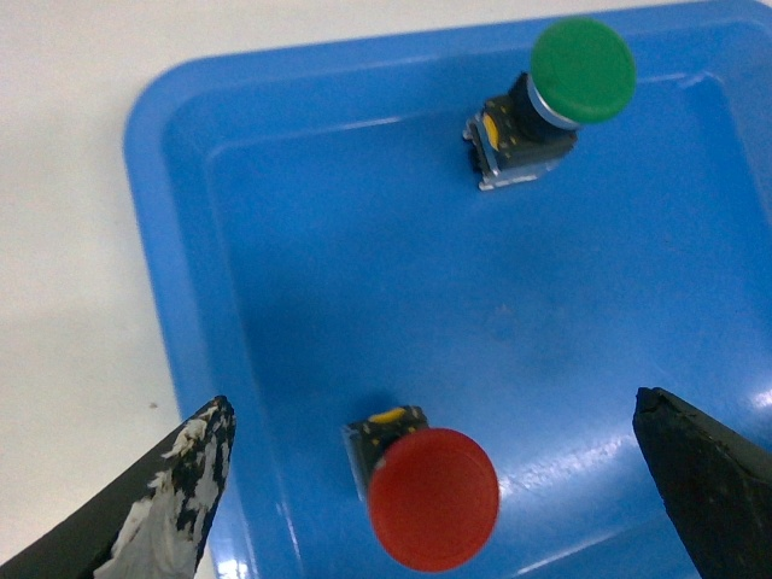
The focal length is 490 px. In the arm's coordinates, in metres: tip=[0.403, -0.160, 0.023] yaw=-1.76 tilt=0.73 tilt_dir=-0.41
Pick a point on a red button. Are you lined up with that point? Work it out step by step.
Red button: at (433, 497)
Spot straight below the gripper: (370, 399)
Gap right in the image: about 0.008 m
Gap up in the image: about -0.026 m
Image right, in the arm's axes = (cos(yaw), sin(yaw)) = (cos(-1.76), sin(-1.76)) = (-0.188, -0.982)
Image up, in the arm's axes = (-sin(yaw), cos(yaw)) = (0.982, -0.188)
Move = gap right * image right + gap up * image up = 0.008 * (-0.188, -0.982) + (-0.026) * (0.982, -0.188) = (-0.027, -0.003) m
Target = tip + move = (0.403, -0.160) + (-0.027, -0.003) = (0.376, -0.163) m
Distance to move = sqrt((-0.027)^2 + (-0.003)^2) = 0.027 m
Lined up (within 0.02 m)? 0.027 >= 0.02, so no
